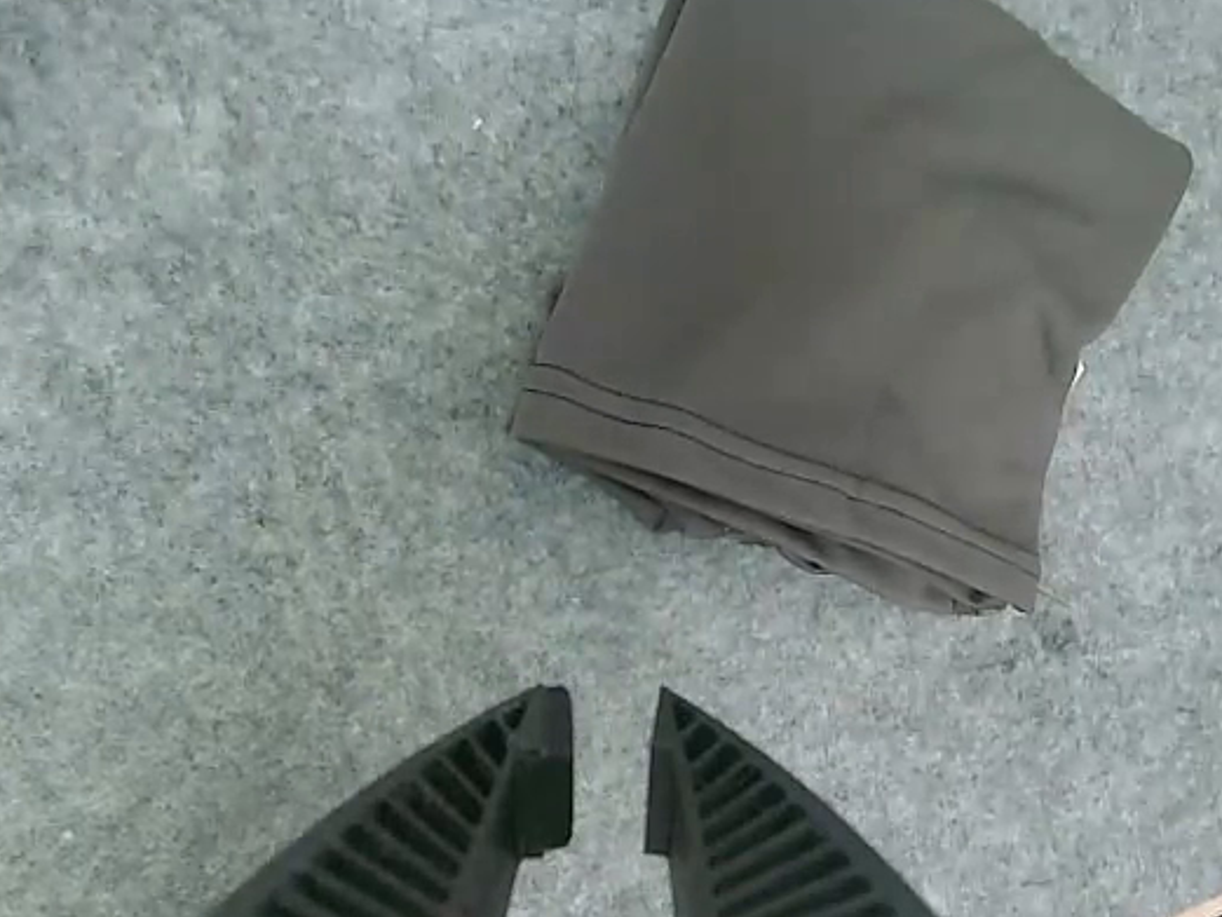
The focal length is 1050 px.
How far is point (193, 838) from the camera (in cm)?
25.9
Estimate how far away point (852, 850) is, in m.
0.101
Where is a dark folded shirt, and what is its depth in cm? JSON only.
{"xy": [859, 268], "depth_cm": 28.6}
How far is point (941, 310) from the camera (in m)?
0.292
